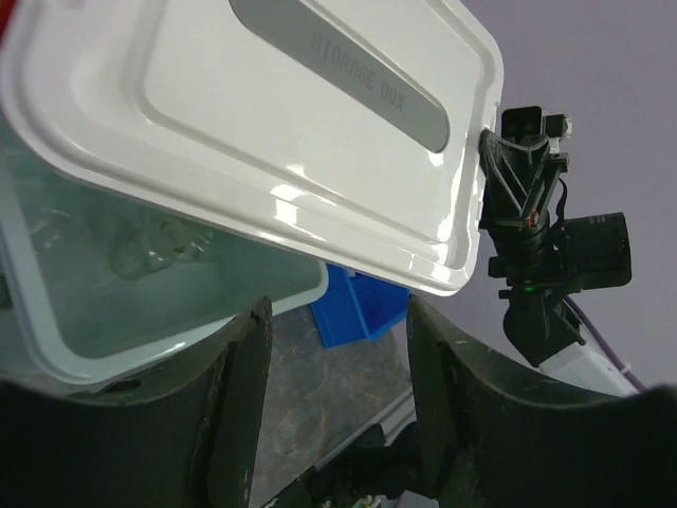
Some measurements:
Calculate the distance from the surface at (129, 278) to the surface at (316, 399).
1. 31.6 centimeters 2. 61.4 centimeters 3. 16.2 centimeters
1
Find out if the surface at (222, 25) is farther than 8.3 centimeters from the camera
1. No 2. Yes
2
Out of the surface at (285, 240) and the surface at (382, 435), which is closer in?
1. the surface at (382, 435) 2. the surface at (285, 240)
2
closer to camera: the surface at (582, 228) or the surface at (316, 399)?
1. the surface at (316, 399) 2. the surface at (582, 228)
2
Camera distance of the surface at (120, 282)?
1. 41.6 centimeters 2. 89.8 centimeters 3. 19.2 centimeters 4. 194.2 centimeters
1
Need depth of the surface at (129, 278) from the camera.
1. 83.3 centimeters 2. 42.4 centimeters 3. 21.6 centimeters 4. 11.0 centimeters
2
